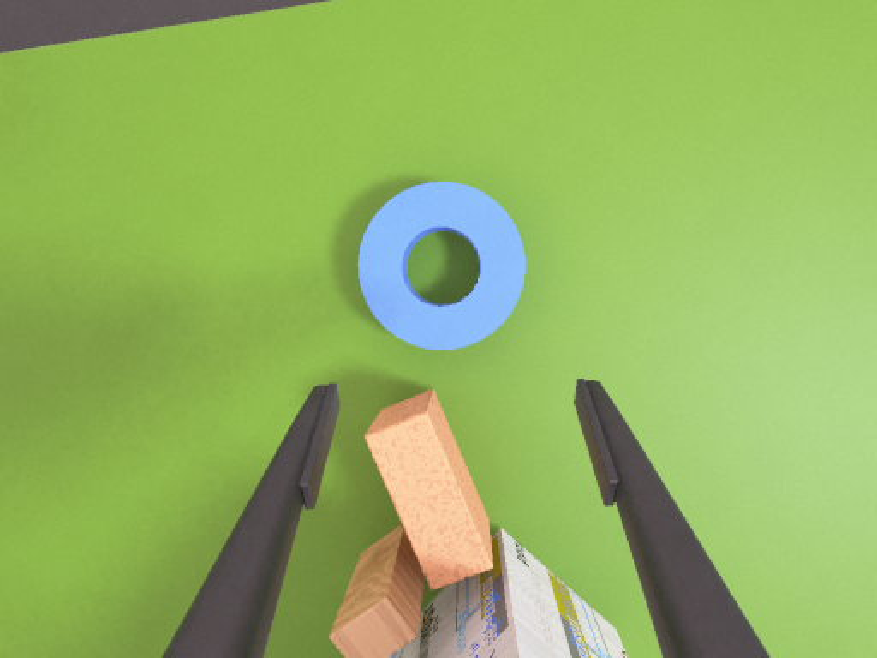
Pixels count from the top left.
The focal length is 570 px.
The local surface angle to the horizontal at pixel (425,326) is 0°.
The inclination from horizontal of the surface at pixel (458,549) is 0°.
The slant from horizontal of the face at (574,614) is 90°.
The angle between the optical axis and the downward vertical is 6°.
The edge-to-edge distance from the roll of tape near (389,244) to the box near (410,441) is 2.0 centimetres.
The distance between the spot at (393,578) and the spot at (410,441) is 5.1 centimetres.
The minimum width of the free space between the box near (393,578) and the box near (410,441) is 0.7 centimetres.
